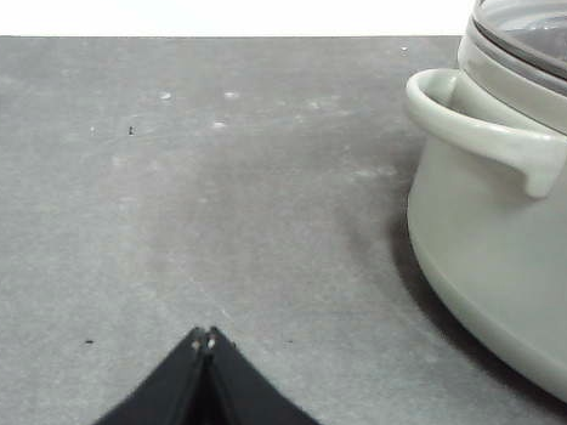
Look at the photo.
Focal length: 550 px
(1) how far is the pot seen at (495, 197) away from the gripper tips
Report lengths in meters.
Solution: 0.152
